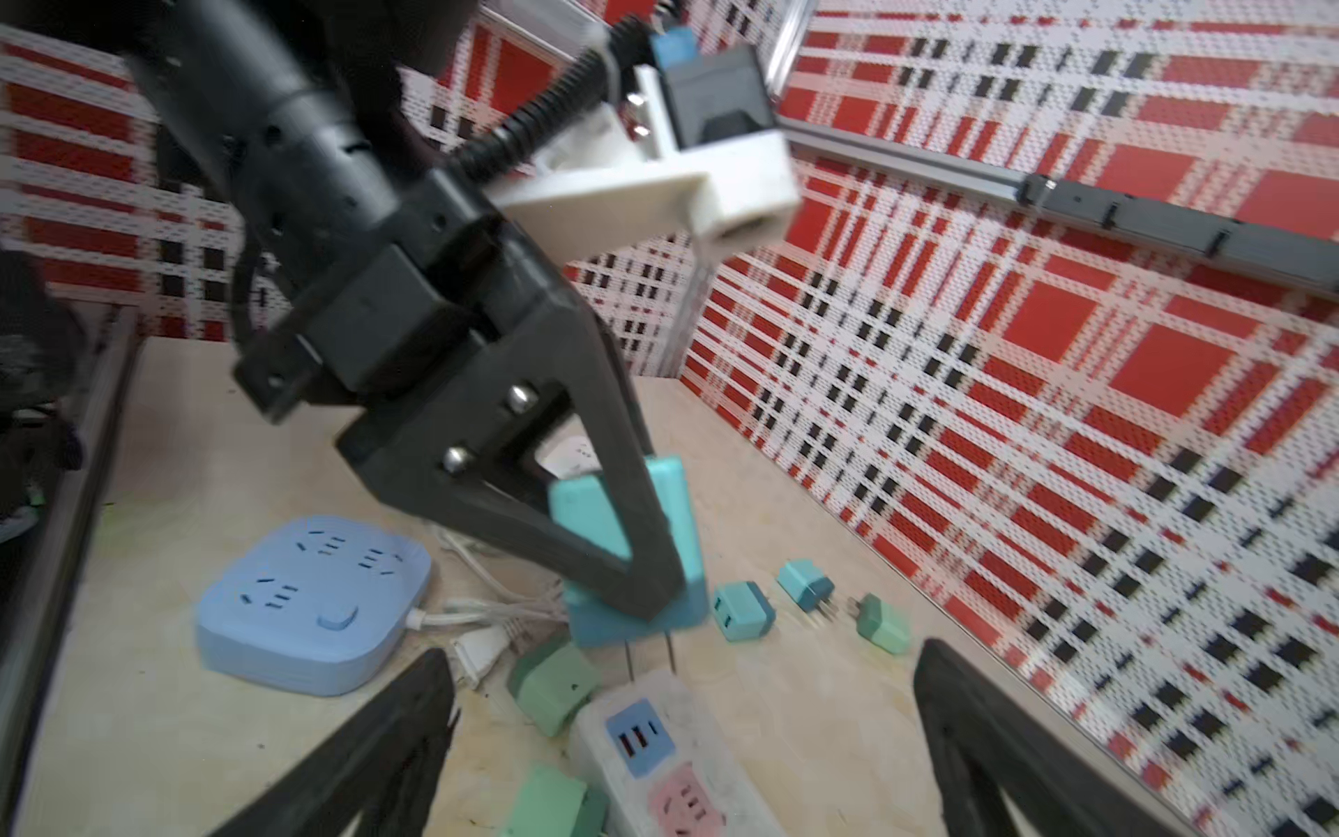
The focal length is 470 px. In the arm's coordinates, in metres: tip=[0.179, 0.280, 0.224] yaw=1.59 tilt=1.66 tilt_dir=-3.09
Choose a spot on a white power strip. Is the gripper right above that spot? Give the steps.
White power strip: pixel (724, 790)
Where the gripper would land: below the image
Error right in the image ≈ 0.103 m
Error up in the image ≈ 0.106 m
Image right, in the arm's axes = (cos(yaw), sin(yaw)) = (cos(1.59), sin(1.59)) = (-0.019, 1.000)
Image up, in the arm's axes = (-sin(yaw), cos(yaw)) = (-1.000, -0.019)
Move = error right · image right + error up · image up = 0.103 · (-0.019, 1.000) + 0.106 · (-1.000, -0.019) = (-0.108, 0.101) m
New position = tip + move = (0.179, 0.280) + (-0.108, 0.101) = (0.071, 0.381) m
Distance to move = √((-0.108)² + 0.101²) = 0.148 m
Lined up (within 0.02 m)? 0.148 ≥ 0.02, so no
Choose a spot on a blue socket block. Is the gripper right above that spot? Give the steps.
Blue socket block: pixel (311, 602)
Where the gripper would land: below the image
Error right in the image ≈ -0.153 m
Error up in the image ≈ 0.146 m
Image right, in the arm's axes = (cos(yaw), sin(yaw)) = (cos(1.59), sin(1.59)) = (-0.019, 1.000)
Image up, in the arm's axes = (-sin(yaw), cos(yaw)) = (-1.000, -0.019)
Move = error right · image right + error up · image up = -0.153 · (-0.019, 1.000) + 0.146 · (-1.000, -0.019) = (-0.143, -0.156) m
New position = tip + move = (0.179, 0.280) + (-0.143, -0.156) = (0.036, 0.124) m
Distance to move = √((-0.143)² + (-0.156)²) = 0.212 m
Lined up (within 0.02 m)? 0.212 ≥ 0.02, so no
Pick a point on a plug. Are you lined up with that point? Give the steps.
Plug: pixel (579, 522)
Where the gripper would land: below the image
Error right in the image ≈ -0.026 m
Error up in the image ≈ 0.042 m
Image right, in the arm's axes = (cos(yaw), sin(yaw)) = (cos(1.59), sin(1.59)) = (-0.019, 1.000)
Image up, in the arm's axes = (-sin(yaw), cos(yaw)) = (-1.000, -0.019)
Move = error right · image right + error up · image up = -0.026 · (-0.019, 1.000) + 0.042 · (-1.000, -0.019) = (-0.042, -0.027) m
New position = tip + move = (0.179, 0.280) + (-0.042, -0.027) = (0.137, 0.253) m
Distance to move = √((-0.042)² + (-0.027)²) = 0.050 m
Lined up (within 0.02 m)? 0.050 ≥ 0.02, so no
